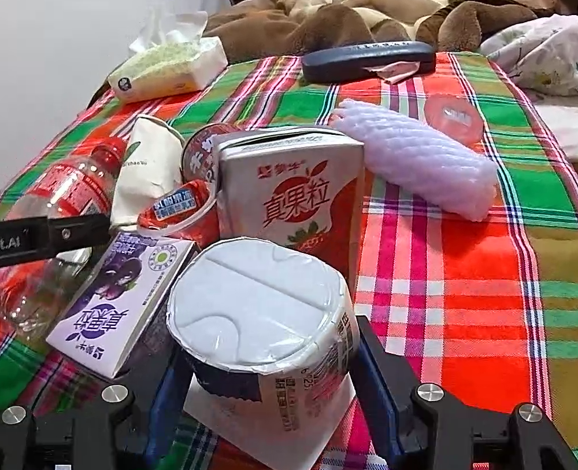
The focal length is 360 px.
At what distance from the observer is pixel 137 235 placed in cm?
15.9

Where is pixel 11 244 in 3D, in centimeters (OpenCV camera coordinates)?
(-11.0, 0.4, 11.0)

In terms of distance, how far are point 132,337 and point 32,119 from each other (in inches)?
48.81

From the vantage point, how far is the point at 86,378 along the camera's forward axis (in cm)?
15.0

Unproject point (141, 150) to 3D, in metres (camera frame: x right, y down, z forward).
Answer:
(-0.087, -0.051, 0.196)

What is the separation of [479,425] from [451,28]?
0.584 meters

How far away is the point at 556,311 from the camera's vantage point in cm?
13.2

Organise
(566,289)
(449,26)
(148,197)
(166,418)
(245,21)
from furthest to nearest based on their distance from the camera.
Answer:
(245,21)
(449,26)
(148,197)
(566,289)
(166,418)

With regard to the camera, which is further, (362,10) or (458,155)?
(362,10)

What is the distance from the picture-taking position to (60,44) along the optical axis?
982 millimetres

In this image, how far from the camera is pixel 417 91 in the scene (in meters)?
0.308

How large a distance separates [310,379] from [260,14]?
0.843 metres

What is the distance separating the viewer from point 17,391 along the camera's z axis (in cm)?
14.3

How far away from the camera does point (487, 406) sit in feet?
0.374

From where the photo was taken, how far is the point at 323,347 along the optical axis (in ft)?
0.262

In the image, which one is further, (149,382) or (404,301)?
(404,301)

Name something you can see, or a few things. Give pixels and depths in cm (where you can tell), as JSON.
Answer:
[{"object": "red strawberry drink carton", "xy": [293, 195]}, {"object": "white foam net sleeve", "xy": [421, 160]}, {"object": "small red jelly cup", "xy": [178, 212]}, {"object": "white yogurt cup", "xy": [270, 345], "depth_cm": 7.8}, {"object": "purple drink carton", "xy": [120, 305], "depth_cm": 13.2}]

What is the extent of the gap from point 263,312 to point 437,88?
314 mm
